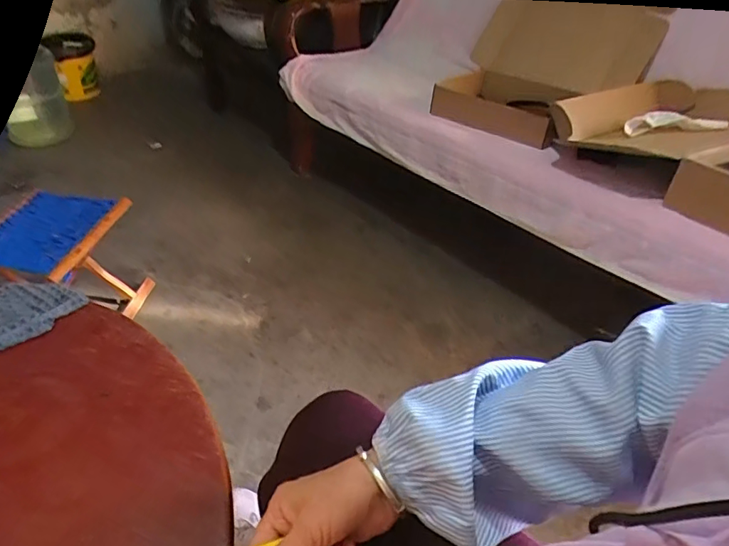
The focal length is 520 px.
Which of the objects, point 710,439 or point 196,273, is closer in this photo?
point 710,439

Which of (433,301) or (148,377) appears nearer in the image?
(148,377)

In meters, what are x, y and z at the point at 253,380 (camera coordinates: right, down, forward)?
(-0.264, 0.256, 1.206)

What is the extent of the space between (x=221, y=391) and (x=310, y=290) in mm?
385

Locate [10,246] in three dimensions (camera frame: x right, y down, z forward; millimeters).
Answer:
(-794, -60, 1090)

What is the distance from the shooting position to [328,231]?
1715 millimetres

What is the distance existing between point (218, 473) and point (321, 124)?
4.409 ft

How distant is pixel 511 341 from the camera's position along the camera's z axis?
1556 mm

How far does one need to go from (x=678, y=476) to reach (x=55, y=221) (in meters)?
1.275

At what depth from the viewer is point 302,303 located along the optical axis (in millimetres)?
1384

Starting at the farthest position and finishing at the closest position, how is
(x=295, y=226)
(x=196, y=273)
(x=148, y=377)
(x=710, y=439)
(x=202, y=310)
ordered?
(x=295, y=226), (x=196, y=273), (x=202, y=310), (x=148, y=377), (x=710, y=439)

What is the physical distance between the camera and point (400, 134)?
1404 mm

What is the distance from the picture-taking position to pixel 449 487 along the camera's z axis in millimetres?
356

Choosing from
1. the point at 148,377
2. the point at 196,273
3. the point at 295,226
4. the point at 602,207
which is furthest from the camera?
the point at 295,226

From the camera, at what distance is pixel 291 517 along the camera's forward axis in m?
0.388

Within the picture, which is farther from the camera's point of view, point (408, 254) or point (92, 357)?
point (408, 254)

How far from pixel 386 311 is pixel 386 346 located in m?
0.122

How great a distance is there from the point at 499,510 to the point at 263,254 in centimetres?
131.9

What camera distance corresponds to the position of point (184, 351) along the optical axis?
1.252m

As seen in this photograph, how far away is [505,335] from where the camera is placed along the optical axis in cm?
154.6

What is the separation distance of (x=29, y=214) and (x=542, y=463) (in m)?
1.264

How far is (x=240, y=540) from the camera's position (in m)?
0.842

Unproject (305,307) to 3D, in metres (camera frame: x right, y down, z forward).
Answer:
(-0.161, 0.092, 1.372)
